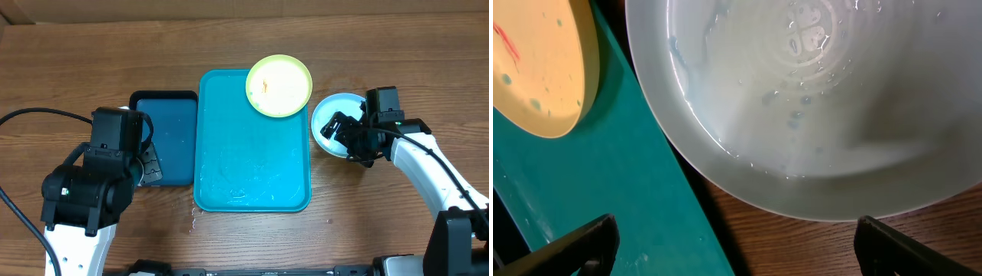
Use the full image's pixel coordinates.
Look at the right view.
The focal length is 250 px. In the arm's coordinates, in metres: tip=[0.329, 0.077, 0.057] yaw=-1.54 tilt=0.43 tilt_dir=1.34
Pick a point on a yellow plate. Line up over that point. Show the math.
Yellow plate: at (538, 69)
Spot straight below the gripper: (778, 163)
Offset right in the image ≈ -0.209 m
Offset up in the image ≈ 0.050 m
Image right, in the arm's axes = (cos(yaw), sin(yaw)) = (cos(-1.54), sin(-1.54)) = (0.031, -1.000)
Image up, in the arm's axes = (-sin(yaw), cos(yaw)) = (1.000, 0.031)
Move = offset right · image right + offset up · image up = -0.209 · (0.031, -1.000) + 0.050 · (1.000, 0.031) = (0.044, 0.211) m
Target = tip + move = (0.329, 0.077) + (0.044, 0.211) = (0.373, 0.288) m
Length of the move = √(0.044² + 0.211²) = 0.216 m
Lined up before the move (within 0.02 m)? 0.216 ≥ 0.02, so no
